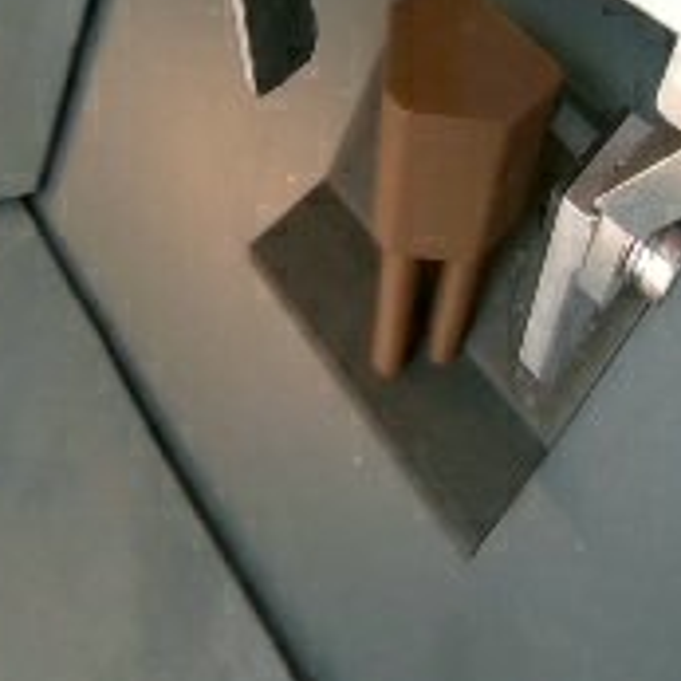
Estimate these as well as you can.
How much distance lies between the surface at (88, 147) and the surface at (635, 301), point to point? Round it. Somewhere around 0.30 m.
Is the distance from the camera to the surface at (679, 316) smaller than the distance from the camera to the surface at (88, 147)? yep
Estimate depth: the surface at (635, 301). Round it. The camera is 0.19 m from the surface at (635, 301).
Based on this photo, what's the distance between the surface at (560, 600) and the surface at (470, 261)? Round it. Close to 0.11 m.
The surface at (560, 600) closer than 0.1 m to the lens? nope
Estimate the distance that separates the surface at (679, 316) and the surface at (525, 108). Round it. I get 0.09 m.
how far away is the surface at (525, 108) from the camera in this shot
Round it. 0.13 m.
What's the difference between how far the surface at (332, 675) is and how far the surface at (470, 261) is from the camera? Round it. Something like 0.12 m.
